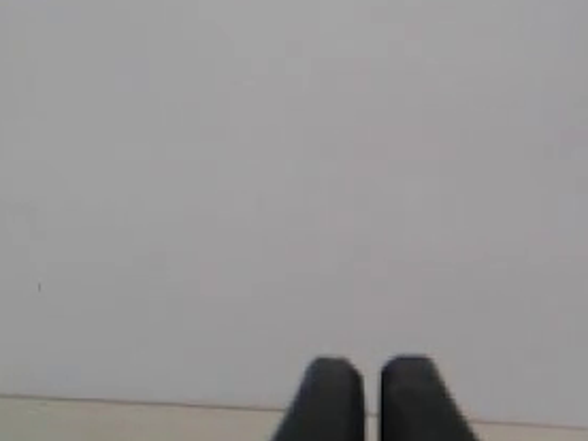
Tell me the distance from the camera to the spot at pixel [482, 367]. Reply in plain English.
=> The depth is 25.8 inches.
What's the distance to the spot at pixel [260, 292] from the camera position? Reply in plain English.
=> The spot at pixel [260, 292] sits about 24.0 inches away.
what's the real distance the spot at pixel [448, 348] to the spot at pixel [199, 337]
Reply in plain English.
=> The distance is about 5.9 inches.
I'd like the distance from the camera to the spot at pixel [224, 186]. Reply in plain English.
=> The depth is 22.1 inches.
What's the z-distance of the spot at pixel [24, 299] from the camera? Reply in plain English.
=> Estimated at 23.9 inches.
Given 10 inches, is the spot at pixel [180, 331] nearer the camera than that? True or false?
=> False
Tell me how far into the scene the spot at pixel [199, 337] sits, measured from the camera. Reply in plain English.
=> 24.9 inches from the camera.
